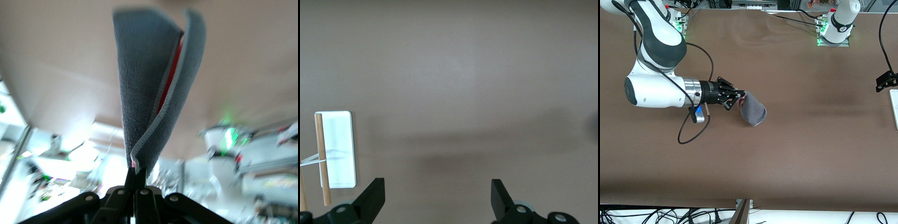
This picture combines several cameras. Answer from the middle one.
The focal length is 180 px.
Q: Any idea how far the rack at pixel 341,148 is from the spot at 312,186, in m? Format: JSON
A: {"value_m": 0.158}
Q: Any idea how far the spot at 316,161 is from the spot at 312,64, in m? Format: JSON
A: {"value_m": 0.290}
Q: Any idea how far the spot at 507,180 is from the spot at 381,172, in m? Format: JSON
A: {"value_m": 0.398}
